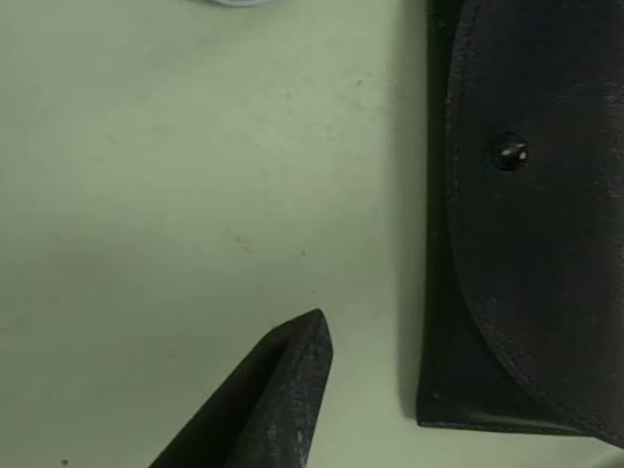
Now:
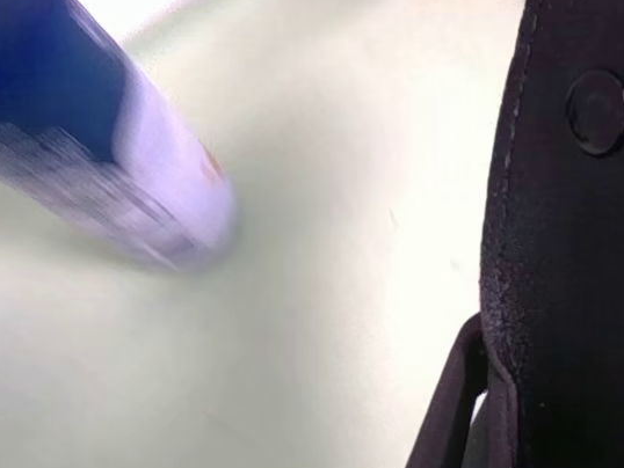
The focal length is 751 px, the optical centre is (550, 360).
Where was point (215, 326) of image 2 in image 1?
[247, 96]
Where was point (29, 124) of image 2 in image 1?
out of view
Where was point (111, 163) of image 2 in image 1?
out of view
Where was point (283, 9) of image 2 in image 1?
out of view
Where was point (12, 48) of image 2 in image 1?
out of view
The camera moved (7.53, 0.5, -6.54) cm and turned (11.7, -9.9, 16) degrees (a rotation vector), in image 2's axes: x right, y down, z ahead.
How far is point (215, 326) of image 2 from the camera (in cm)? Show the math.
Same point in image 1: (247, 96)
Lens distortion: small
With the camera's turn undone = (247, 96) rotated by (-11.7, 9.9, -16) degrees = (362, 334)
Disparity in x = 362 − 215 = 147 px
Pixels from centre = 362 − 550 = -188 px
Depth = (focal length × move right − pixels from centre × move ahead) ÷ disparity = (751 × 7.53 − (-188) × (-6.54)) ÷ 147 = (5655.03 − 1229.52) ÷ 147 = 4425.51 ÷ 147 = 30.1 cm
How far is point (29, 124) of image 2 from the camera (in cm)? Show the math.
Same point in image 1: out of view, so can't triangulate
Estimated depth ≈ 17.1 cm
